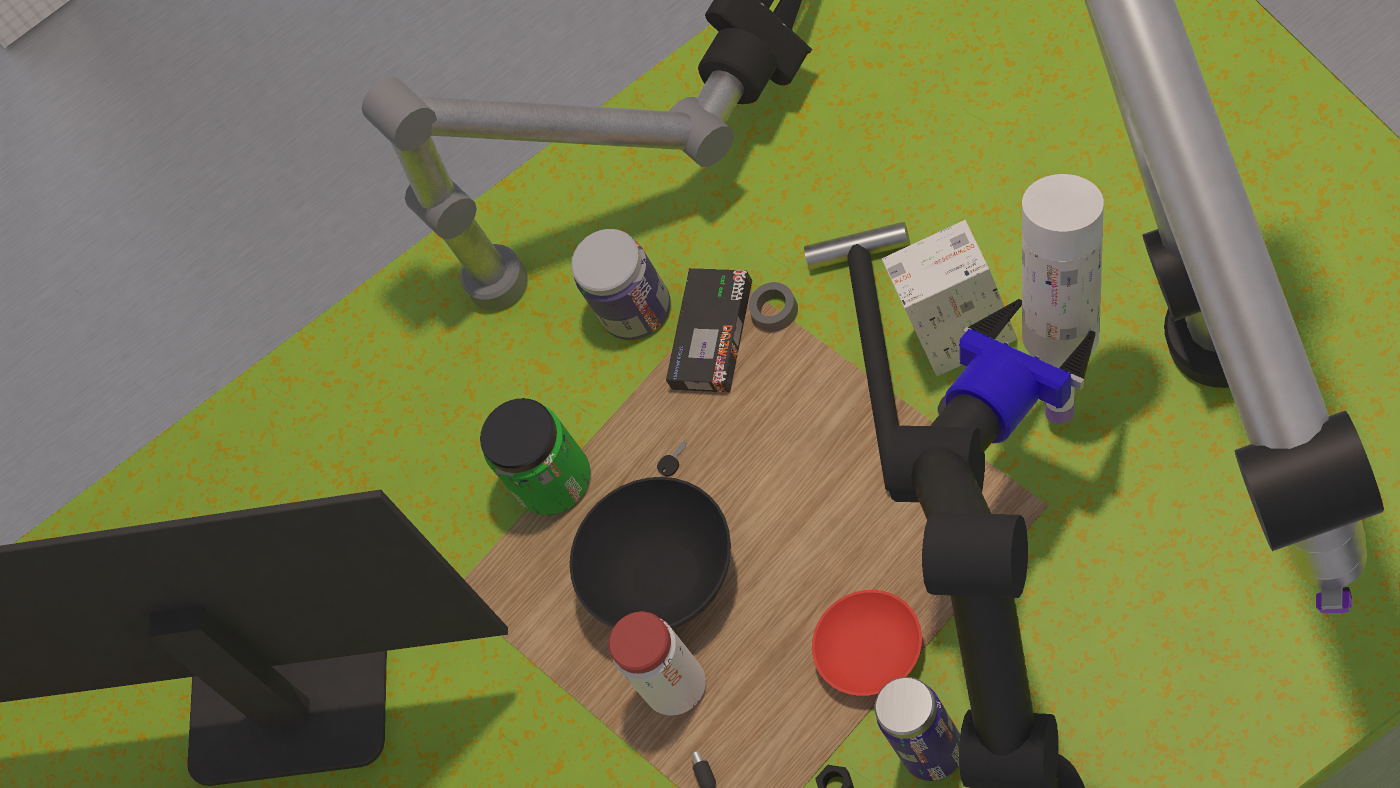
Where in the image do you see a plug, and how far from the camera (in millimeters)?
(703, 771), 2900 millimeters

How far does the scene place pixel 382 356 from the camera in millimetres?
3241

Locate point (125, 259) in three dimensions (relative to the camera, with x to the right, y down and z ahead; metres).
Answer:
(-0.897, -0.210, 4.558)

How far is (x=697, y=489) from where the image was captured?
117.59 inches

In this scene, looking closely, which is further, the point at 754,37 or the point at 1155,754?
the point at 754,37

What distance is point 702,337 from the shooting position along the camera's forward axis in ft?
10.193

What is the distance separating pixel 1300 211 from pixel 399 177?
1.834m

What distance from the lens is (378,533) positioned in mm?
2697

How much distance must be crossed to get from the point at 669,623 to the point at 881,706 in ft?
1.019

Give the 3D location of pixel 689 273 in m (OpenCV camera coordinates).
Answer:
(-0.011, -0.130, 3.146)

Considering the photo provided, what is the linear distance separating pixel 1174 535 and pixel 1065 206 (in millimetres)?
376

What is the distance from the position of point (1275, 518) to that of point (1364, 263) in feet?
2.104

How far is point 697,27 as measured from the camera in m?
4.447

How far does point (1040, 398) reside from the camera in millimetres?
2790

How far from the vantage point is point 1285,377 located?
94.98 inches

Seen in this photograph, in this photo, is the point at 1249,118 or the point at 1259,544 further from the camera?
the point at 1249,118

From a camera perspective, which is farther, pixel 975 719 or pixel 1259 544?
pixel 1259 544

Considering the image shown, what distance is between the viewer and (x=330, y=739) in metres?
3.041

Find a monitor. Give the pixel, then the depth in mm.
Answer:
(240, 625), 2886 mm
